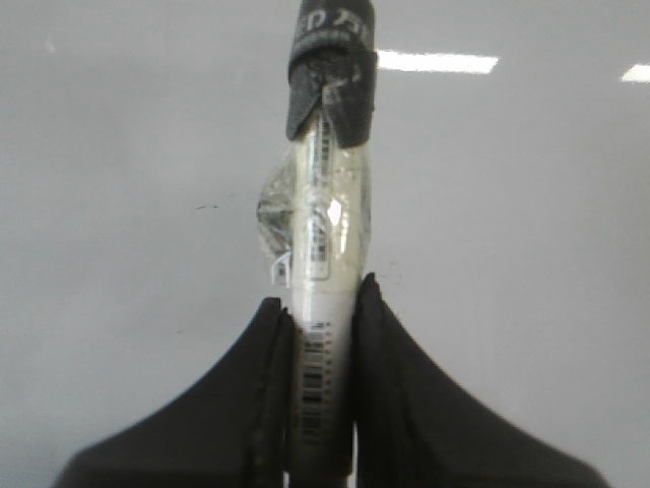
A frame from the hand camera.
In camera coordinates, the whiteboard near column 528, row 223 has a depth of 23.4 cm.
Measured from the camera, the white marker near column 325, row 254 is 10.8 cm away.
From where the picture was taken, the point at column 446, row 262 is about 23.6 cm away.
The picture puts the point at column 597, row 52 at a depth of 21.6 cm.
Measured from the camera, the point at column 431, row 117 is 21.7 cm away.
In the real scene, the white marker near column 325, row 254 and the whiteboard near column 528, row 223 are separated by 15.8 cm, point to point.
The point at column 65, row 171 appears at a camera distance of 21.0 cm.
